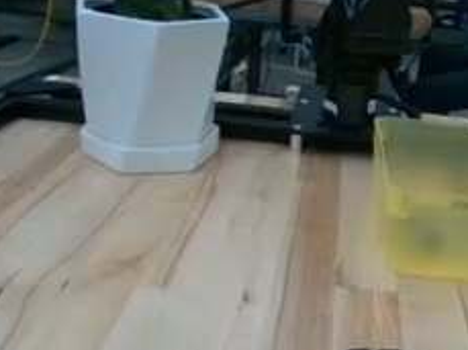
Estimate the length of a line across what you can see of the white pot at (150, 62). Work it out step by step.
Actual size ~ 13.2 cm
Opposite edges: (152, 23), (152, 170)
Size in the image = 170 - 23 = 147 px
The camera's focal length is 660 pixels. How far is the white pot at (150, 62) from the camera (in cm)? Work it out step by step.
Depth = focal length * actual size / size in the image = 660 * 13.2 / 147 = 59.3 cm
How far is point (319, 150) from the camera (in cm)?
71.1
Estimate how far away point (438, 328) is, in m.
0.431
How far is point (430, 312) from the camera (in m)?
0.445
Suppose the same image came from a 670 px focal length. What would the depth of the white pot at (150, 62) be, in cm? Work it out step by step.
Depth = focal length * actual size / size in the image = 670 * 13.2 / 147 = 60.2 cm
